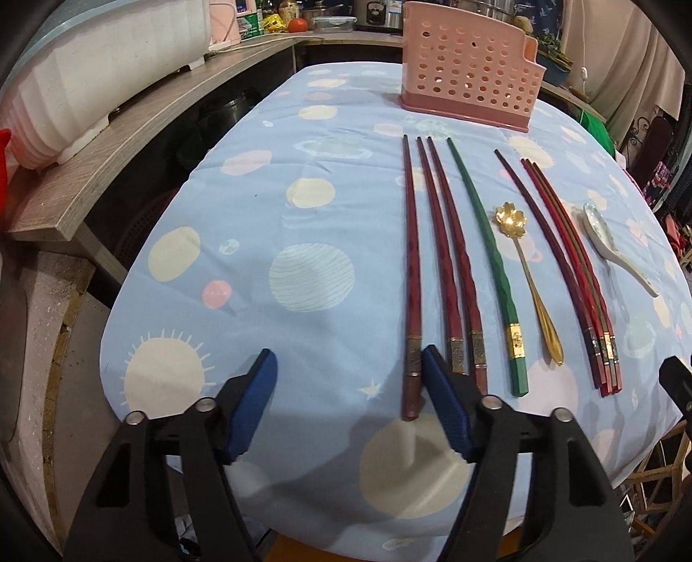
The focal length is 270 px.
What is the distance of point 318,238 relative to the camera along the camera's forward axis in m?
0.16

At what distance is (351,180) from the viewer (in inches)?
7.49

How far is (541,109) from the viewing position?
34.9 cm

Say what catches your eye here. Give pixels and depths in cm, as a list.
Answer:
- green chopstick (496, 255): 14.8 cm

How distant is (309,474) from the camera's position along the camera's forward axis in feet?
0.30

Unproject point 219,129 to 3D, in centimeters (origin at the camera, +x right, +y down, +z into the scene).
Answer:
(-29.3, -34.9, 49.2)

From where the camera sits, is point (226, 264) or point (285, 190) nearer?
point (226, 264)

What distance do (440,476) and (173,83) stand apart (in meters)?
0.52

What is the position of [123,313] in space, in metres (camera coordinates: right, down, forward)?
(-0.153, 0.023, 0.134)

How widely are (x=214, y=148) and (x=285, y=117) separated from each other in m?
0.09

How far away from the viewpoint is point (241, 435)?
0.228 feet

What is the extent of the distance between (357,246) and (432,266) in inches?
1.81

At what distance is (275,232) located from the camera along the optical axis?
0.538ft

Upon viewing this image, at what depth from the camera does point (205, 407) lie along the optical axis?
0.227 ft

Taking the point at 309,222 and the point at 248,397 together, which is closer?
the point at 248,397

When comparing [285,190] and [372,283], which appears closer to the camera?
[372,283]

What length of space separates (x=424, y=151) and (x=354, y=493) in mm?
252

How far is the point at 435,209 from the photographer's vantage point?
171 millimetres
